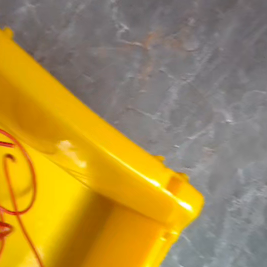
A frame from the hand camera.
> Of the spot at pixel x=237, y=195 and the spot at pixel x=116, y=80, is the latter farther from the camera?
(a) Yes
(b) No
(b) No
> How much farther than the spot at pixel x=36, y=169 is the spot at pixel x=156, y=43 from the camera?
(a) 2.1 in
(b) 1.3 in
(a) 2.1 in
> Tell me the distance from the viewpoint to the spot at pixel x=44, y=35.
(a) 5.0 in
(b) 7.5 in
(b) 7.5 in
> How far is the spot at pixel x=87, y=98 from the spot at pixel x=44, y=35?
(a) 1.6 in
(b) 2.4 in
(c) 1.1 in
(a) 1.6 in
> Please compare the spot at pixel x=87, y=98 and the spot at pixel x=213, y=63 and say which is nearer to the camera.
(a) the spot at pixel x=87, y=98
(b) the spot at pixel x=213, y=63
(a) the spot at pixel x=87, y=98
